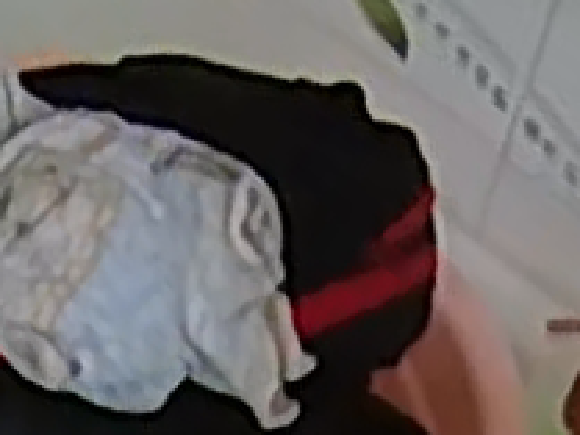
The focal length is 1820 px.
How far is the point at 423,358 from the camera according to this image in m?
0.614

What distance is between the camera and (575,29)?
2.081 feet

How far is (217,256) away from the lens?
46.0 centimetres

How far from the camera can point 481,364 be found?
60.8 cm

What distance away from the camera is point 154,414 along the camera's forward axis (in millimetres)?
468

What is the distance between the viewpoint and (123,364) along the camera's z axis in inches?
17.68

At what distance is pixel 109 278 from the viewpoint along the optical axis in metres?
0.435

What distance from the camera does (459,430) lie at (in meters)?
0.611

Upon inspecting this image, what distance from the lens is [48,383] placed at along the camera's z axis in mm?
450
